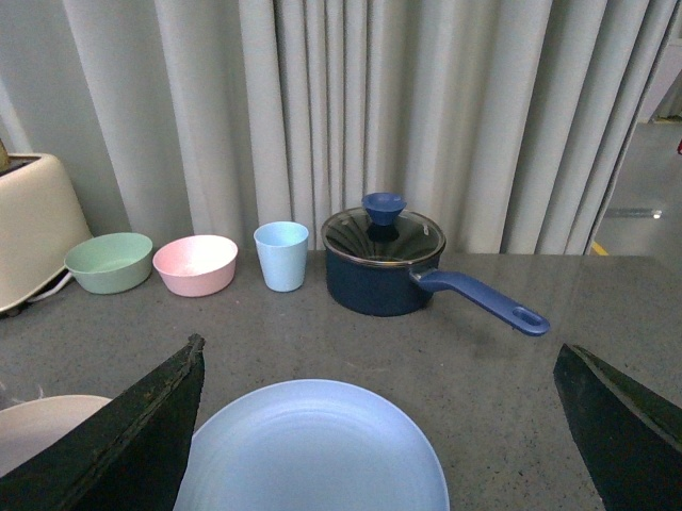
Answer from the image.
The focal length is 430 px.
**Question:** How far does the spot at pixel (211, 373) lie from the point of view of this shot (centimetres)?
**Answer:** ~46.7 centimetres

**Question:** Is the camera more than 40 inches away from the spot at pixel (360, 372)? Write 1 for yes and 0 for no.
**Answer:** 0

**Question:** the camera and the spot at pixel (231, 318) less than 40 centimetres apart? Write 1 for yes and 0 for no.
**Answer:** 0

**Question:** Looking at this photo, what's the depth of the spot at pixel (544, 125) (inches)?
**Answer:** ~24.0 inches

